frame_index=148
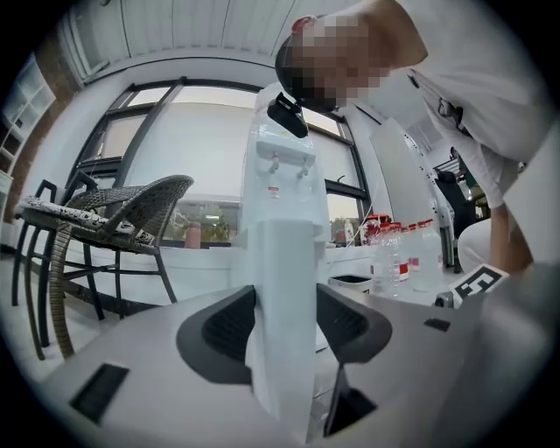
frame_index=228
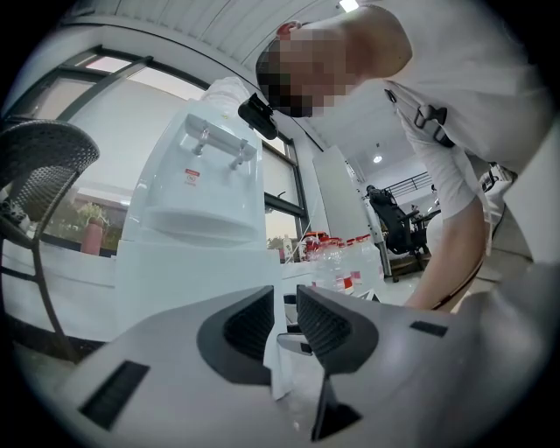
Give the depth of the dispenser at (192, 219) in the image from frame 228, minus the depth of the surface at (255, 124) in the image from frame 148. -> -35.1cm
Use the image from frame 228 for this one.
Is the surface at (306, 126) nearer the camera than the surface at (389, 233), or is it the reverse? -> The surface at (389, 233)
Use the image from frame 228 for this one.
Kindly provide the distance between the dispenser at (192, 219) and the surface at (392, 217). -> 170.2cm
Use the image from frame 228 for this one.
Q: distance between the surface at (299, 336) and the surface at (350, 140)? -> 345.5cm
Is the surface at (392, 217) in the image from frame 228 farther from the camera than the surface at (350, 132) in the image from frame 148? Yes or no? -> No
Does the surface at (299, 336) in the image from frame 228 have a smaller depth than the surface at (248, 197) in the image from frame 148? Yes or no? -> Yes
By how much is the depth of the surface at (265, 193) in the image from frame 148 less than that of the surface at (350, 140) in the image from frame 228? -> 208.8cm
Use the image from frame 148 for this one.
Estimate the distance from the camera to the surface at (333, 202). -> 143.4cm
